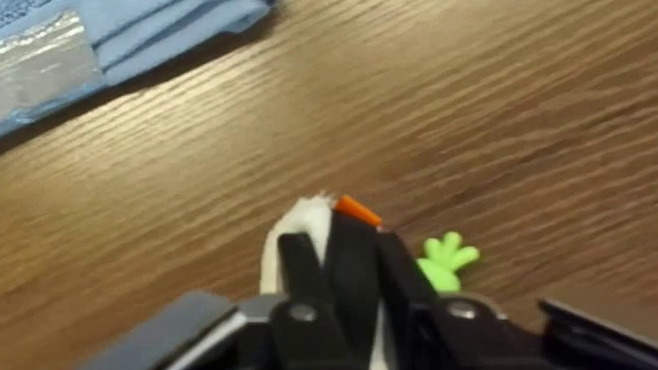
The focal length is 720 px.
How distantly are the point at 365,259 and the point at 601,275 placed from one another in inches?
4.51

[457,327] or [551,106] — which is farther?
[551,106]

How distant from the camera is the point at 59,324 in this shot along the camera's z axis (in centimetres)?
24.5

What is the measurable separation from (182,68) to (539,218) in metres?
0.131

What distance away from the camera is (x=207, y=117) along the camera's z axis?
24.9cm

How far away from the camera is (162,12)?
0.752ft

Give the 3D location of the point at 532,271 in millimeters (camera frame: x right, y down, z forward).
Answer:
(66, 29, 246)

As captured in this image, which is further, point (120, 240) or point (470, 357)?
point (120, 240)

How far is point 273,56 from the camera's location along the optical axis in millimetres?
250

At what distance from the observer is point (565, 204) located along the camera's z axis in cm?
24.7

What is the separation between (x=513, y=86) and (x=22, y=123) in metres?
0.166

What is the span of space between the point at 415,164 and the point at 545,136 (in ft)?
0.139

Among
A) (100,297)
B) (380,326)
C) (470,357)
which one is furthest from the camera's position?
(100,297)

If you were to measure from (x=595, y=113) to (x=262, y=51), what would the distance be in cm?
11.1

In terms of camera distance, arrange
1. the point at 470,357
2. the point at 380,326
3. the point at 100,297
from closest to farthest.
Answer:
the point at 470,357, the point at 380,326, the point at 100,297

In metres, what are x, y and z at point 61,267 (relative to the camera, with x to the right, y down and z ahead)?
(-0.096, 0.029, 0.246)

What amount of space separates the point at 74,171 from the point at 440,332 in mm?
166

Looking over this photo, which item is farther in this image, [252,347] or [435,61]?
[435,61]

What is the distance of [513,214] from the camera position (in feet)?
0.811

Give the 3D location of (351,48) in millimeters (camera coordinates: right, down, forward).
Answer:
(7, -47, 250)

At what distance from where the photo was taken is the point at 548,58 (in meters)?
0.249

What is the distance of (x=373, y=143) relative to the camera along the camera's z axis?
248 millimetres

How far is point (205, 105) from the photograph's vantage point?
249mm
